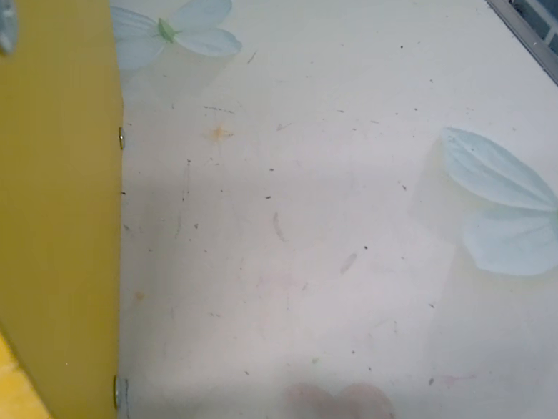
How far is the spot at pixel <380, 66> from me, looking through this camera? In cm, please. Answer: 31 centimetres
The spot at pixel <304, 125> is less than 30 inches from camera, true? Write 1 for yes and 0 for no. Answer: 1
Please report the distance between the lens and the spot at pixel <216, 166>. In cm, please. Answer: 25 centimetres
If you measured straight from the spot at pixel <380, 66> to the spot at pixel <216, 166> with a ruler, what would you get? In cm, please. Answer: 12 centimetres
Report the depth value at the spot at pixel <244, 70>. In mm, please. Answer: 298 millimetres
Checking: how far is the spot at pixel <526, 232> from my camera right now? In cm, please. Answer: 24 centimetres
